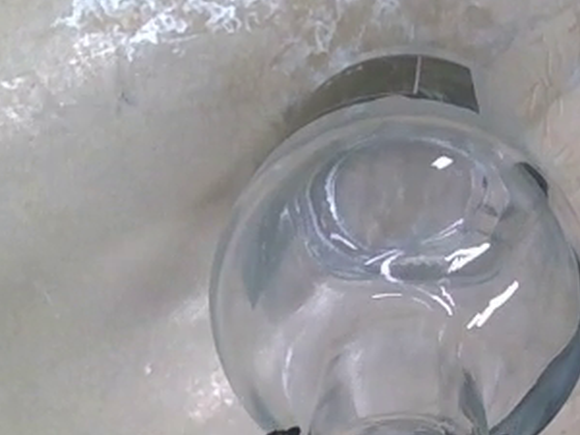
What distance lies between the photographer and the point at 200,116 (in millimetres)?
318

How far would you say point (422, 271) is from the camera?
6.53 inches

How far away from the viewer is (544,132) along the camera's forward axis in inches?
14.11

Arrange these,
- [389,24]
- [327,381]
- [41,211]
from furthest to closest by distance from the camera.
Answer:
[389,24], [41,211], [327,381]

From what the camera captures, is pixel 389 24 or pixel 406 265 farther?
pixel 389 24

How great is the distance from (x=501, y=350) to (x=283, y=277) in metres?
0.047

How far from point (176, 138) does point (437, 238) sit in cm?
16.8

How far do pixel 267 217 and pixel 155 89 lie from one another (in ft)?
0.505

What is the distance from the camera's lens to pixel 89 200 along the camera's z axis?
1.012ft

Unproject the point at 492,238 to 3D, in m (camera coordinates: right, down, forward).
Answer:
(0.041, 0.004, 0.165)

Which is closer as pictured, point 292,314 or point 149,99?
point 292,314

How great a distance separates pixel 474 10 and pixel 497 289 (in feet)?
0.693

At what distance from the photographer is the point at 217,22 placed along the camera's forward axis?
319mm

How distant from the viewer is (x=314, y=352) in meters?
0.163

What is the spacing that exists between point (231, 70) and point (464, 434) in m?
0.212

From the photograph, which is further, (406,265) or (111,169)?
(111,169)

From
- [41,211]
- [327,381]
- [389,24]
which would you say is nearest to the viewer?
[327,381]

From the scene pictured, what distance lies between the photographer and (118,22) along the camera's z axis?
1.018ft

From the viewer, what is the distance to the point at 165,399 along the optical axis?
0.315 m

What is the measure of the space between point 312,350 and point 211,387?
0.541ft

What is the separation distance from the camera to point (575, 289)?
0.553ft

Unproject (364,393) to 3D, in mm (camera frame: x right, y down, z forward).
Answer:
(14, 32, 149)

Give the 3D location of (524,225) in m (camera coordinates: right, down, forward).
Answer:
(0.048, 0.001, 0.165)
